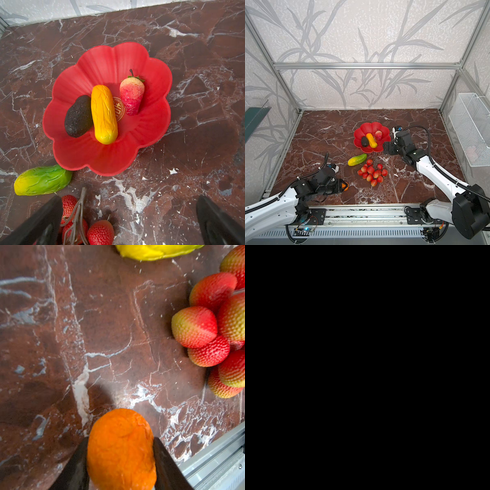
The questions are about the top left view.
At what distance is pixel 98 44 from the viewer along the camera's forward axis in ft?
1.278

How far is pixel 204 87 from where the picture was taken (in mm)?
259

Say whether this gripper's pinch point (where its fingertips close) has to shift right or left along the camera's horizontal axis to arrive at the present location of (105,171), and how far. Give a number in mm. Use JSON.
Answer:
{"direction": "left", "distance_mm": 28}

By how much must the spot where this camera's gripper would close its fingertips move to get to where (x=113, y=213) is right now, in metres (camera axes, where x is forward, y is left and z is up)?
(0.140, 0.017, -0.094)

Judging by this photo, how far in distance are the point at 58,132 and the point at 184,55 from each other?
11.91 inches

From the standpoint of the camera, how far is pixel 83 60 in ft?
1.026

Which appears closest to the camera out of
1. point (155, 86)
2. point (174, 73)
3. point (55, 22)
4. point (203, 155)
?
point (203, 155)

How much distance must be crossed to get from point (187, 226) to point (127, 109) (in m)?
0.198

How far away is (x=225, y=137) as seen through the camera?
221mm

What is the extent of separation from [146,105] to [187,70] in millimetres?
114

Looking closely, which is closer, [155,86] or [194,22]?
[155,86]

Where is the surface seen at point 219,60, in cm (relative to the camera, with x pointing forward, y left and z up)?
(26.7, -19.3, 11.5)

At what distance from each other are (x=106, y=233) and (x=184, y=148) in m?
0.173

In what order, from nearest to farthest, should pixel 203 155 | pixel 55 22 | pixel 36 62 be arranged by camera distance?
pixel 203 155, pixel 36 62, pixel 55 22

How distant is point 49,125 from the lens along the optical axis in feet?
0.921

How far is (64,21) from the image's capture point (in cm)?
48.1

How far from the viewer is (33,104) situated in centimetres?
38.7

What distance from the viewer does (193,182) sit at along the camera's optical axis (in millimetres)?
213

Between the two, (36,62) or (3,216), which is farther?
(36,62)

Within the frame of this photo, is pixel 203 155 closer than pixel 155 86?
Yes

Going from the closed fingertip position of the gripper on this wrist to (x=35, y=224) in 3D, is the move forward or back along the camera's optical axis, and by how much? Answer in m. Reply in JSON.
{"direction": "back", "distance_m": 0.024}

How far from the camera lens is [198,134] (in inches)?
9.22

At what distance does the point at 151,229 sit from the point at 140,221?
0.065 ft

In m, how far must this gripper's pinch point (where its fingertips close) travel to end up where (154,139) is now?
0.121

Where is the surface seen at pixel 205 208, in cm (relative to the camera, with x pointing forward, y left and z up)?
(8.1, -5.1, -4.9)

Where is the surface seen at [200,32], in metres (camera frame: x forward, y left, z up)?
(0.302, -0.175, 0.189)

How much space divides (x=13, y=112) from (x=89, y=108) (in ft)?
0.886
